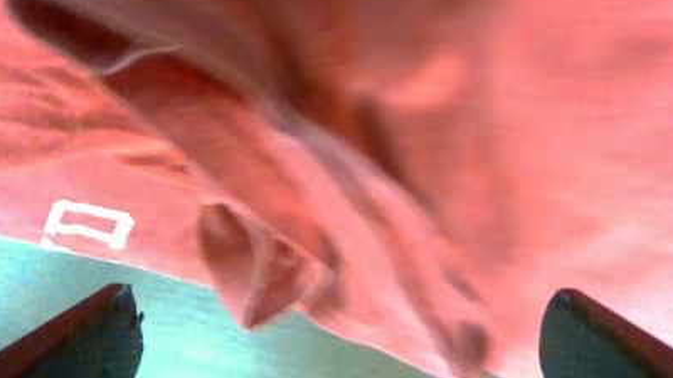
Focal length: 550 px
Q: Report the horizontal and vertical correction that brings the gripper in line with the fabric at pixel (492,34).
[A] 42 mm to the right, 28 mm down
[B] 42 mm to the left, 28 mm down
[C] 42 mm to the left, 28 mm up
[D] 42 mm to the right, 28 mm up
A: [D] 42 mm to the right, 28 mm up
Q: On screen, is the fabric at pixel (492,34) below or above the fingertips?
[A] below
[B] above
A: [B] above
